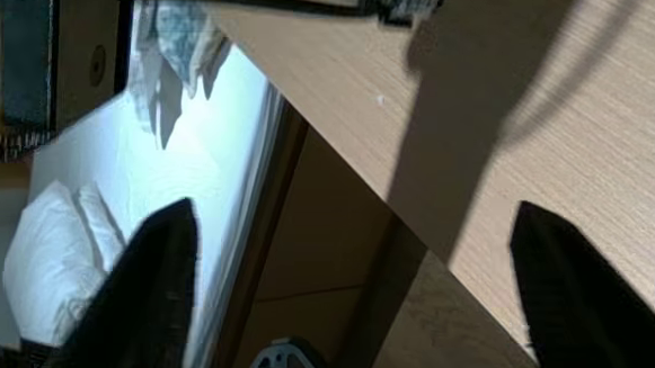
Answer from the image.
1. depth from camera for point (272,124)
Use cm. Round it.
That's 116 cm.
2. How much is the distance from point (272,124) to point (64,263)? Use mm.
About 746 mm, straight-line.
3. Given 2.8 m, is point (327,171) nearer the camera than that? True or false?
True.
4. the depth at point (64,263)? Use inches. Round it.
Estimated at 64 in.
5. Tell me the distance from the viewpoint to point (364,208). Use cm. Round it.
Close to 142 cm.
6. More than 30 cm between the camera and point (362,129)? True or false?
True.
